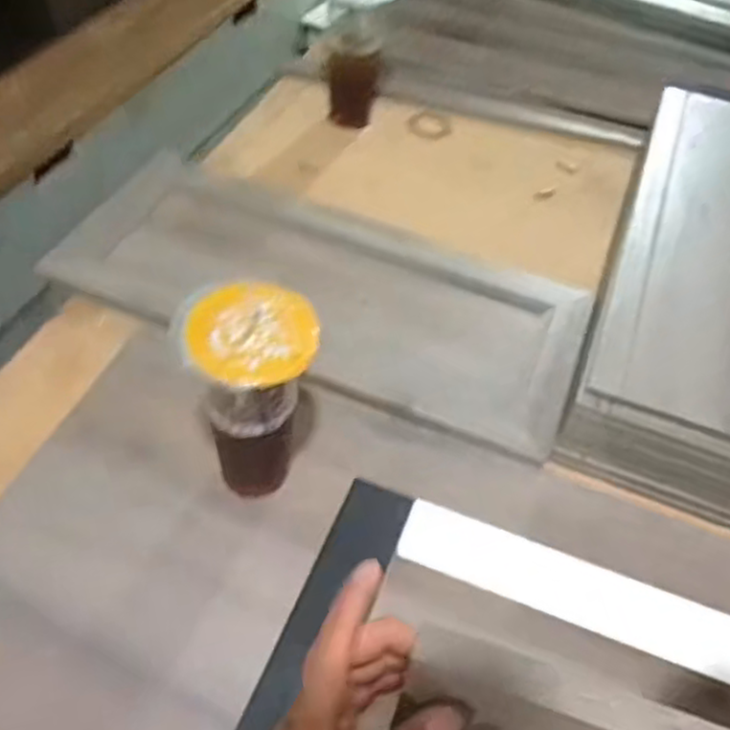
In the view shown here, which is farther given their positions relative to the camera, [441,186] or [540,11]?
[540,11]

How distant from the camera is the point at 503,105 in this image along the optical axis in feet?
3.33

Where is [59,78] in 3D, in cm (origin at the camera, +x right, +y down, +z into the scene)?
(-70.3, -66.1, 170.6)

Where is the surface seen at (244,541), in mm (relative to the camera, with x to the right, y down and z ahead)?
(-97, 142, 597)

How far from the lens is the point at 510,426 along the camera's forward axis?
0.66 meters

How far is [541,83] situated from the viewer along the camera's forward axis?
1037 mm

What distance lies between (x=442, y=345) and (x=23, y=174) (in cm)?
130.4

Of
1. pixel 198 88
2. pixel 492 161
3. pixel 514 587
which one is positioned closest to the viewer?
pixel 514 587

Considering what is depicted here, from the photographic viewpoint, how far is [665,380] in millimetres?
610

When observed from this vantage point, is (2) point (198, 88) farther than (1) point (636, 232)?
Yes

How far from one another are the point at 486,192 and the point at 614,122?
8.43 inches

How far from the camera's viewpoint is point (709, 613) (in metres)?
0.56

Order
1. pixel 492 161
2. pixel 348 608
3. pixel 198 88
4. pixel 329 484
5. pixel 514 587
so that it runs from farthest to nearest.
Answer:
pixel 198 88, pixel 492 161, pixel 329 484, pixel 514 587, pixel 348 608

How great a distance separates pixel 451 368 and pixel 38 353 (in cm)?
39.0

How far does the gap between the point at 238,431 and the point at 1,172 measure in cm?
137.7

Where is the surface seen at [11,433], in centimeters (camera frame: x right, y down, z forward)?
(-29.9, 5.8, 62.6)

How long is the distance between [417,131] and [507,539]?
60.7 centimetres

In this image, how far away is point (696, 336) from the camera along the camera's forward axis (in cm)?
63.8

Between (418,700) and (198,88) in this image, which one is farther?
(198,88)

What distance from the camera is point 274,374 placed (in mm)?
483

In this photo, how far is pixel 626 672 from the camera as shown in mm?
540

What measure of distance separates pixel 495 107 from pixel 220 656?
2.599ft

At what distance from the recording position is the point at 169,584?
564mm
